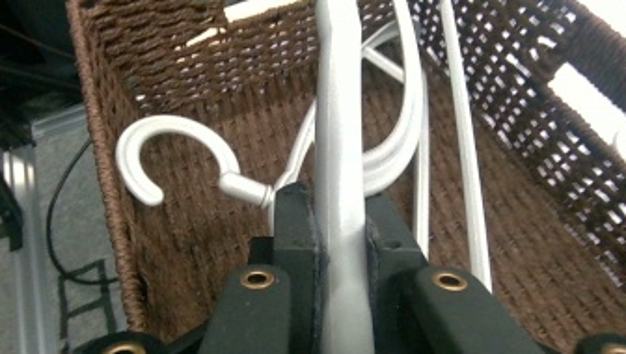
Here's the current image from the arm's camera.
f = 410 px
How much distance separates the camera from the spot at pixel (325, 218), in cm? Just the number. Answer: 8.9
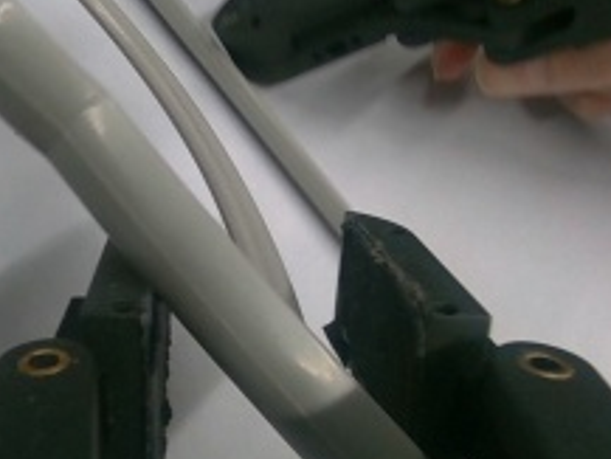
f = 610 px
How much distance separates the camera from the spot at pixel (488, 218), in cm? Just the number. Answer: 19.8
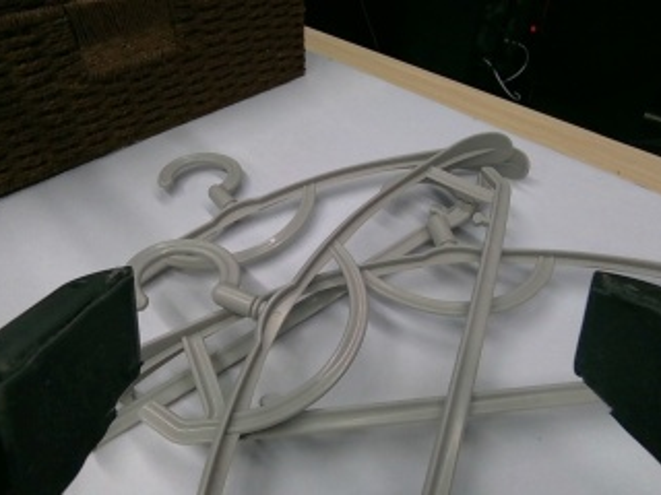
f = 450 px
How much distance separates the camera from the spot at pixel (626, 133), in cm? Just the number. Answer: 143.8
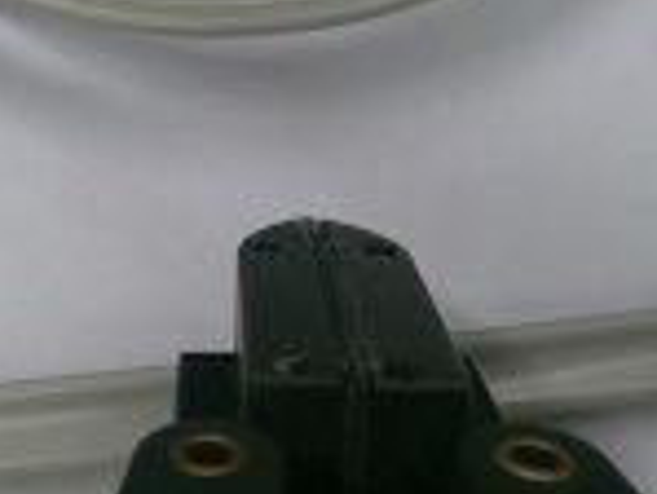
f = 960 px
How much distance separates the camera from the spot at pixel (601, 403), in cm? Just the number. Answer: 12.5
